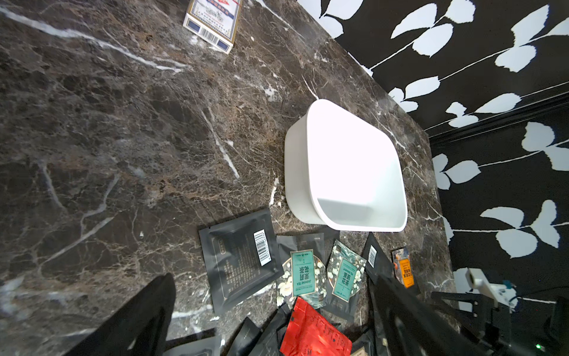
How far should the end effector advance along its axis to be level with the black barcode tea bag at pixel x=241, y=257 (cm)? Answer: Around 9.2 cm to go.
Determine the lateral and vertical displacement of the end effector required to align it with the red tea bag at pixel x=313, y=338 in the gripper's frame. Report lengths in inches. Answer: The gripper should go 1.5 in right and 6.8 in down.
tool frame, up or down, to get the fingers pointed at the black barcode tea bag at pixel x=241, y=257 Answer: It's down.
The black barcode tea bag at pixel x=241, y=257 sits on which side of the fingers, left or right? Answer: Should be left.
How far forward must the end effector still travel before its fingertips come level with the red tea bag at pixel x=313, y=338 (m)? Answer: About 0.062 m.
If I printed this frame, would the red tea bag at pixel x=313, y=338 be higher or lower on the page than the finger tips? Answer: In the frame, the red tea bag at pixel x=313, y=338 appears lower than the finger tips.
